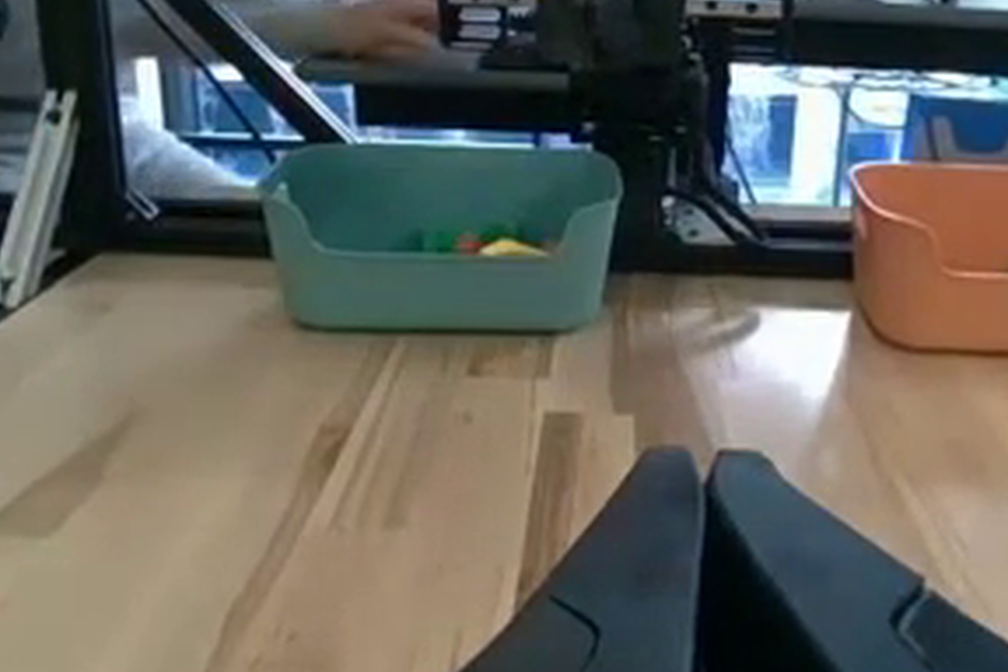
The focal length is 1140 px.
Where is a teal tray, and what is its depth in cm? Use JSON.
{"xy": [362, 197], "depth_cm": 72.5}
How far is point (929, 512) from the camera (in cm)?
47.6
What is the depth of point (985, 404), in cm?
58.3
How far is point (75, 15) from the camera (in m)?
0.705
